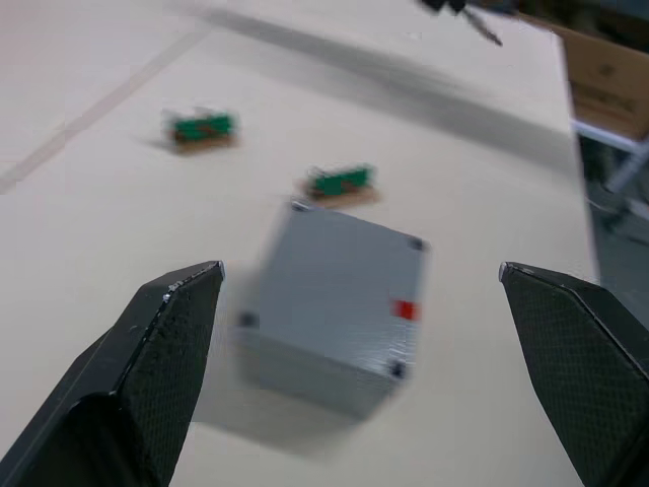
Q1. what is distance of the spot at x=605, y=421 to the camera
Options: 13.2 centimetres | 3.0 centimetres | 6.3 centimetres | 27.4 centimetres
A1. 6.3 centimetres

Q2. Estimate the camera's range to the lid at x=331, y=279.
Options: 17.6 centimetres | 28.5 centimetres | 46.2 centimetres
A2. 17.6 centimetres

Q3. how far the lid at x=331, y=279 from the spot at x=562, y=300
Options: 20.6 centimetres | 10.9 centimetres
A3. 10.9 centimetres

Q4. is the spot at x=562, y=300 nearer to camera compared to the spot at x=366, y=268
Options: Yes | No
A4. Yes

